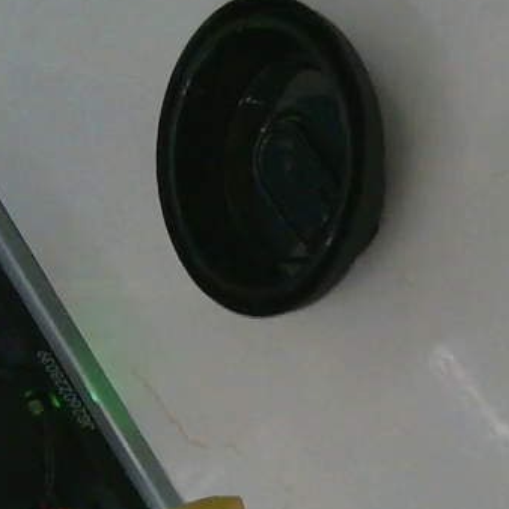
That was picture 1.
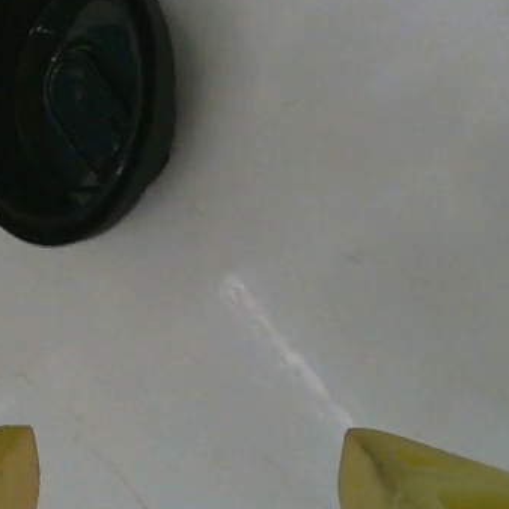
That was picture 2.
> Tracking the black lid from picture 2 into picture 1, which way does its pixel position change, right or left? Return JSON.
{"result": "right"}
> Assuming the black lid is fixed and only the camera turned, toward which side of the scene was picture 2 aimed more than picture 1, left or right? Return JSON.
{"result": "right"}
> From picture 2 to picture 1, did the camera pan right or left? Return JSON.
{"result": "left"}
